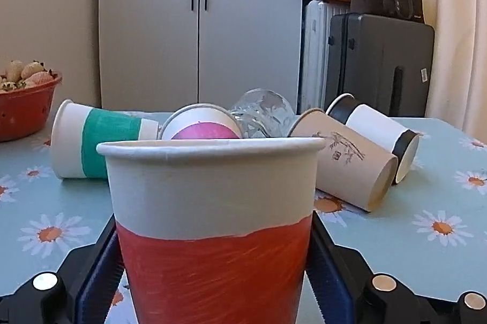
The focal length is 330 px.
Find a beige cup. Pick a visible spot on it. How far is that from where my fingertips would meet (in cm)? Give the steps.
Where the fingertips would meet: at (215, 221), depth ≈ 13.1 cm
Beige cup: at (355, 169), depth ≈ 23.9 cm
Forward = object depth - fingertip depth = 23.9 - 13.1 = 10.8 cm
Right of the fingertips ≈ 10.8 cm
Down from the fingertips ≈ -0.8 cm
Distance = √(forward² + right² + down²) = √(10.8² + 10.8² + (-0.8)²) = 15.3 cm
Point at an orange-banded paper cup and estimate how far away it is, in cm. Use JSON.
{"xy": [212, 217], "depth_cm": 7.3}
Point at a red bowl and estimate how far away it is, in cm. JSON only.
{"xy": [4, 116], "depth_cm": 35.9}
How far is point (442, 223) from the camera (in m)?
0.23
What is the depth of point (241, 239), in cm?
7.4
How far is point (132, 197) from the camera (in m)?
0.08
